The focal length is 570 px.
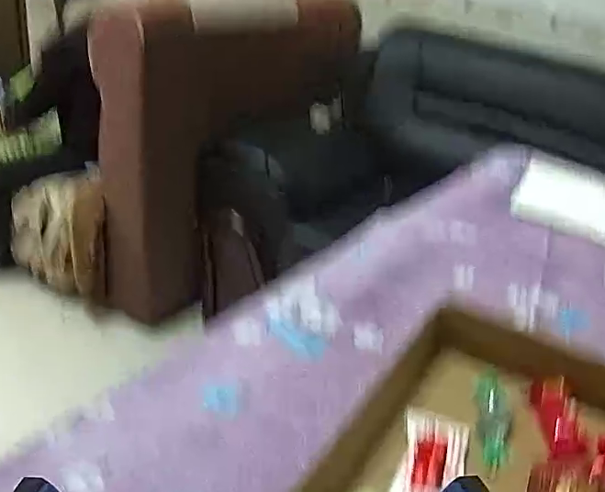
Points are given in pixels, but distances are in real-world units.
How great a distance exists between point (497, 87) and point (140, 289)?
1132mm

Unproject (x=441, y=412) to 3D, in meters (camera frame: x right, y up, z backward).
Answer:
(0.080, -0.092, -0.306)

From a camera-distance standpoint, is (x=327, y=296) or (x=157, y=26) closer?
(x=327, y=296)

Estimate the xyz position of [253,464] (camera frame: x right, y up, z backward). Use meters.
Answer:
(-0.023, -0.106, -0.259)

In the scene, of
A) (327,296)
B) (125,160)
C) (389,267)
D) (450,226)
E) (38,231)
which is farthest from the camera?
(38,231)

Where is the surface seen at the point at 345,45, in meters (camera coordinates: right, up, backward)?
(0.149, 0.662, -1.784)

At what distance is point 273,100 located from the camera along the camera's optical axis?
1.567m

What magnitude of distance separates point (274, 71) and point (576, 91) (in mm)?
833

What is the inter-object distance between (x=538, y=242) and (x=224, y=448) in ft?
1.279

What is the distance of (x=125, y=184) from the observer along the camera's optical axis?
4.395 ft

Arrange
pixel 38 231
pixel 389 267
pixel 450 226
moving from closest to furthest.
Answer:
pixel 389 267 < pixel 450 226 < pixel 38 231

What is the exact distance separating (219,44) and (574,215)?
1011mm

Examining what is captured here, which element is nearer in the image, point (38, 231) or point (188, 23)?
point (188, 23)

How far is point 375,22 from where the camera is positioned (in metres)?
1.877

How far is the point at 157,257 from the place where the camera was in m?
1.429

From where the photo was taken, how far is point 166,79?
4.102ft

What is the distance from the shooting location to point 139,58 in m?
1.173

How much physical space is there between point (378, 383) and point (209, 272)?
128.8 cm

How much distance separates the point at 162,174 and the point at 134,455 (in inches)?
45.64

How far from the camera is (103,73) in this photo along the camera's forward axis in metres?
1.253

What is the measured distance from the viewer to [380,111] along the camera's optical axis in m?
1.642

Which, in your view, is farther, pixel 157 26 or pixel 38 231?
pixel 38 231

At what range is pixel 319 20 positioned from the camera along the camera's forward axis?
1650 mm
